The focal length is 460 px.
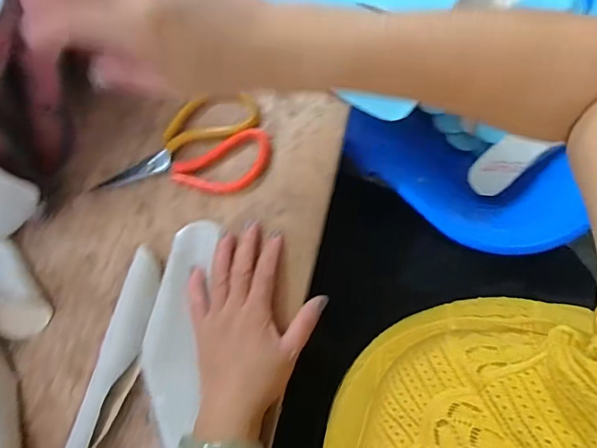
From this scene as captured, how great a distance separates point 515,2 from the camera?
586 mm

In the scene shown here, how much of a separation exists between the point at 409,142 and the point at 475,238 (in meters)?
0.157

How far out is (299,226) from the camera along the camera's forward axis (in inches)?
17.29

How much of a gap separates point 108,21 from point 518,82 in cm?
23.4

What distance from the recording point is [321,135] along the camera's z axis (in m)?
0.434

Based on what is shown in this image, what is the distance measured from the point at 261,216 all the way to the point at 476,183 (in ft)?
0.960

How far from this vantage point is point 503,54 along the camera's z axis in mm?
251

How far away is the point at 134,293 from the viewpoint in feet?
1.565

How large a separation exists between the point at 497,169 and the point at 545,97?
0.325 metres

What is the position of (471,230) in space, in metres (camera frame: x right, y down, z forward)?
(0.203, 0.007, 0.514)

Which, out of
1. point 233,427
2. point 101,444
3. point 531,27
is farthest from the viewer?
point 101,444

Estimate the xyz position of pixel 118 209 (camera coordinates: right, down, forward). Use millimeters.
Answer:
(-184, -17, 503)

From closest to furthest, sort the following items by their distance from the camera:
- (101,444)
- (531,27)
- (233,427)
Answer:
1. (531,27)
2. (233,427)
3. (101,444)

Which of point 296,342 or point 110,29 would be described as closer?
point 110,29

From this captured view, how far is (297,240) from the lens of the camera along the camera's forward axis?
43.9 centimetres

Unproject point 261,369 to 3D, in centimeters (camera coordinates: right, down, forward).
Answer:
(-3.0, 12.4, 40.8)

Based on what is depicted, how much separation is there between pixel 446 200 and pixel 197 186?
0.288m

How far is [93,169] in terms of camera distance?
50.9 centimetres

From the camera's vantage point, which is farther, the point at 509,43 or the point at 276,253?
the point at 276,253

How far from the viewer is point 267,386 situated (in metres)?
0.412

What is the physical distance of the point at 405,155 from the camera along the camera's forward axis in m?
0.565

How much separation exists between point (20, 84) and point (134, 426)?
0.334m

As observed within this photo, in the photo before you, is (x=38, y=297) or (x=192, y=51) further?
(x=38, y=297)
